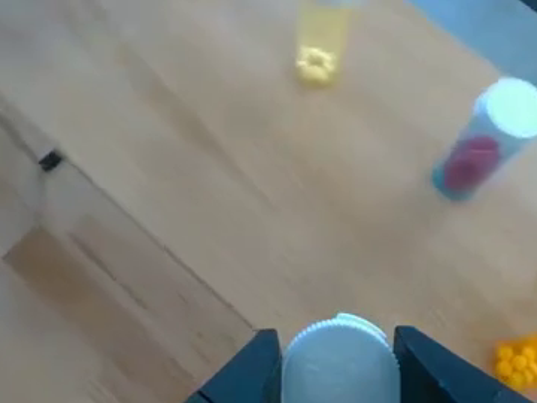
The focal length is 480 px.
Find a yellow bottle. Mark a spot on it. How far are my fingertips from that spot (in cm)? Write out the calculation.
Where the fingertips would meet: at (339, 349), depth: about 10.9 cm
Yellow bottle: at (331, 29), depth: about 21.7 cm
Ahead = object depth - fingertip depth = 21.7 - 10.9 = 10.8 cm
Right of the fingertips: about 0.7 cm
Down from the fingertips: about -12.6 cm
Total distance = sqrt(ahead^2 + right^2 + down^2) = sqrt(10.8^2 + 0.7^2 + (-12.6)^2) = 16.6 cm
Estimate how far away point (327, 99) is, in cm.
25.3
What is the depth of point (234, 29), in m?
0.262
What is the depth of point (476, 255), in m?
0.234
